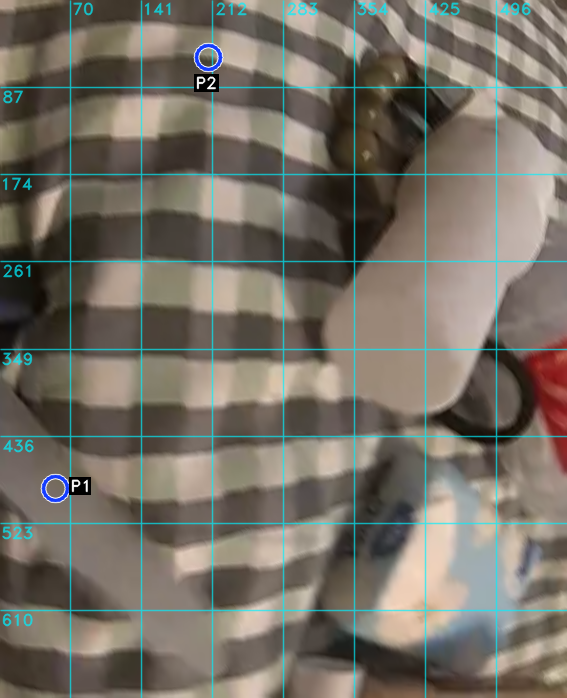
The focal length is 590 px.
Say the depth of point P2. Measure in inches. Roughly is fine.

approx. 5 inches

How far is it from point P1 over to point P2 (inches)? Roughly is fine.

approx. 4 inches

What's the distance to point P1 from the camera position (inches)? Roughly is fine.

approx. 4 inches

